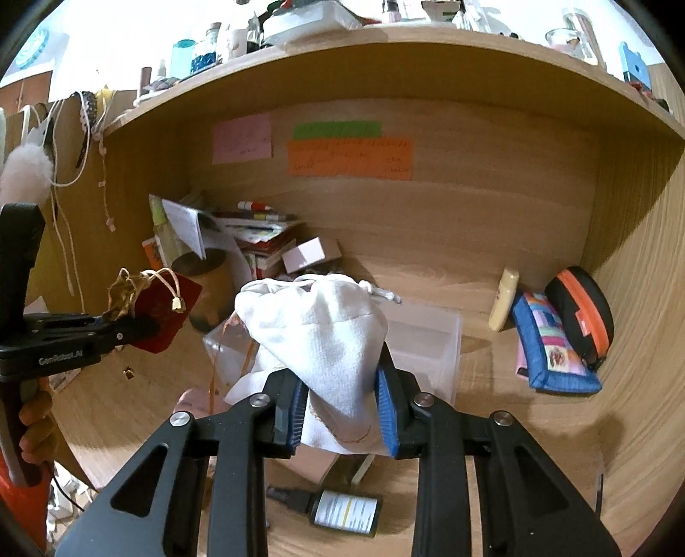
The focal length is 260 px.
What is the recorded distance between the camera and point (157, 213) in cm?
33.7

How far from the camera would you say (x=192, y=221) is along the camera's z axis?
0.295 m

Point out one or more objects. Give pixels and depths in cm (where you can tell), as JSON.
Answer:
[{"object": "dark bottle", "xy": [342, 510]}, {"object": "black-orange case", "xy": [582, 312]}, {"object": "white drawstring bag", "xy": [325, 325], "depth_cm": 10.3}, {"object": "cream tube", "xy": [505, 300], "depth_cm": 33.7}, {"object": "patchwork pouch", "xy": [547, 342], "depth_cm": 24.5}, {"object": "clear container", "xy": [433, 338]}]

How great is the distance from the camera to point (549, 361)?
8.92 inches

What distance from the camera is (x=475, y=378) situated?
11.56 inches

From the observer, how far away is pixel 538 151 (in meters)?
0.267

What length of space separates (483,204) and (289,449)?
0.395m

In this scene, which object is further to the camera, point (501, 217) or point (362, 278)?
point (362, 278)

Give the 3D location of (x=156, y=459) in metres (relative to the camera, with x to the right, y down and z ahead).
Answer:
(-0.051, 0.049, 0.048)

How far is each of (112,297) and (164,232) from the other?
25.9cm

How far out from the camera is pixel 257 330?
10.4cm

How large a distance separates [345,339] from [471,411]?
242 millimetres

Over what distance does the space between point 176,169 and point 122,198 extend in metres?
0.148

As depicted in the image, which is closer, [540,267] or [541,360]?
[541,360]

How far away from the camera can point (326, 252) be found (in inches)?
15.60

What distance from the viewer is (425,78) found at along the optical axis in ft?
0.687

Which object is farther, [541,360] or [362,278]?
[362,278]

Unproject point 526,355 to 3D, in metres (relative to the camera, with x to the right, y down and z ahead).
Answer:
(0.236, 0.089, 0.264)
